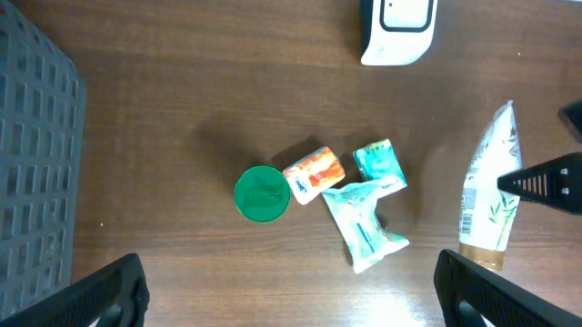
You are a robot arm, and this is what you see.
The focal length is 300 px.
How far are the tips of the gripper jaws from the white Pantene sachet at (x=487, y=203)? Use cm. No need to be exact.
Roughly 37 cm.
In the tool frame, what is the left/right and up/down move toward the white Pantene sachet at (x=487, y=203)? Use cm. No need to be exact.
24 cm right, 13 cm down.
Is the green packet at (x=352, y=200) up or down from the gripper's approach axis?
Down.
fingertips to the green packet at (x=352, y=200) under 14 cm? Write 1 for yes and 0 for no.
0
